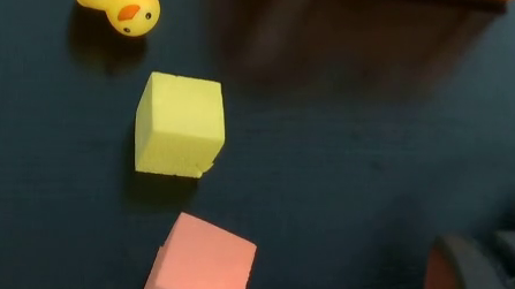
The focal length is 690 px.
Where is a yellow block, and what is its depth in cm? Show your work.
Location: (181, 126)
Opposite edges: (175, 174), (185, 77)
Span in the image = √((185 - 175)² + (174 - 77)²) = 98 px
Real span ≈ 5.0 cm
Depth = focal length × real span / span in the image = 690 × 5.0 / 98 = 35.2 cm
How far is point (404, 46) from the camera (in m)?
0.488
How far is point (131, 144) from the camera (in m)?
0.362
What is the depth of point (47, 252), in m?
0.313
